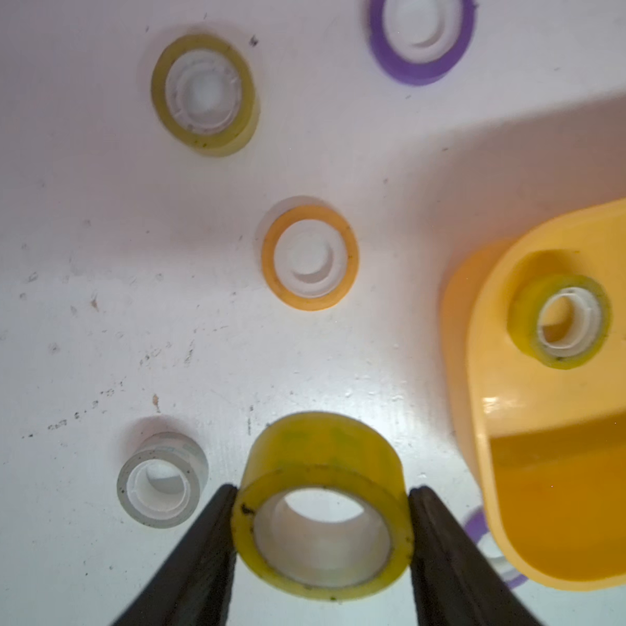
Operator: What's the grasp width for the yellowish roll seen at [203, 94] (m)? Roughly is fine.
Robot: 0.05 meters
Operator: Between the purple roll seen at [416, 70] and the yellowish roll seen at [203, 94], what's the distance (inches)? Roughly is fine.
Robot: 4 inches
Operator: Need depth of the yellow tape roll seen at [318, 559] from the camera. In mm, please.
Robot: 98 millimeters
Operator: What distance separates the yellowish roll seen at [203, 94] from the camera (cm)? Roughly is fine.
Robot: 18 centimeters
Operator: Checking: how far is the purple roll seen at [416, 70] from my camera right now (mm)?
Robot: 179 millimeters
